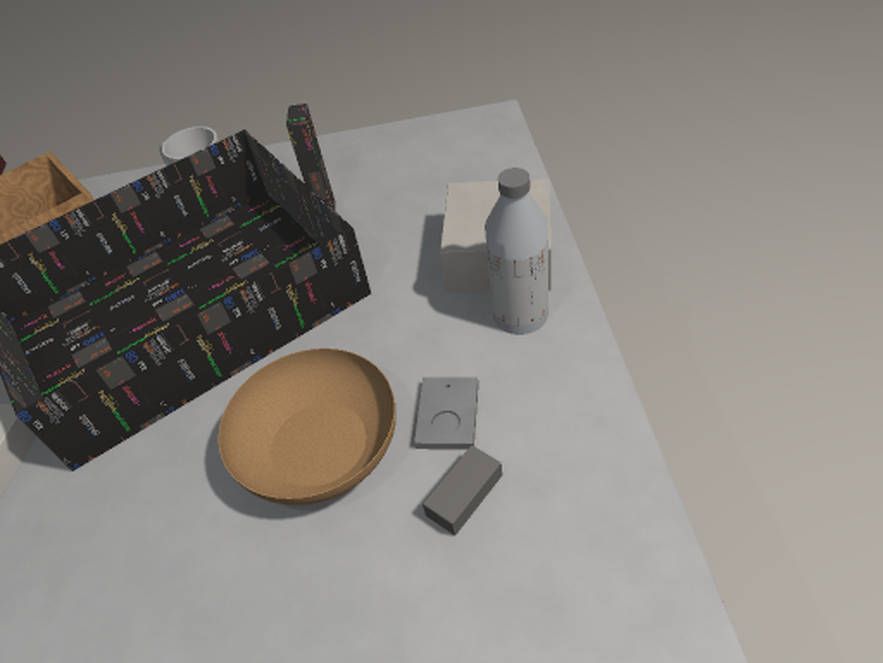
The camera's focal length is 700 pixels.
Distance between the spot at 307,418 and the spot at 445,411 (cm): 14.6
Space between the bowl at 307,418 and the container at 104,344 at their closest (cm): 6.1
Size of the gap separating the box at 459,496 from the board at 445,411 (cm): 0.9
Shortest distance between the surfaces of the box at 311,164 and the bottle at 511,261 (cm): 27.3
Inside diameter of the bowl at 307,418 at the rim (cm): 17.1
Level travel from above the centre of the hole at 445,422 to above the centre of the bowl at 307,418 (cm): 13.1
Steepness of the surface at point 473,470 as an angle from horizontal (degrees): 0
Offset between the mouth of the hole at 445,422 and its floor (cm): 0.4
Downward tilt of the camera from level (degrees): 48
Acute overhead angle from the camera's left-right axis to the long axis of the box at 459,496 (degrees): 52
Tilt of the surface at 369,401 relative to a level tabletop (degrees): 36
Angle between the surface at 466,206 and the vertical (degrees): 90
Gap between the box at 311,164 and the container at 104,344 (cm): 1.6
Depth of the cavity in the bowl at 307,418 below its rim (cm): 4.6
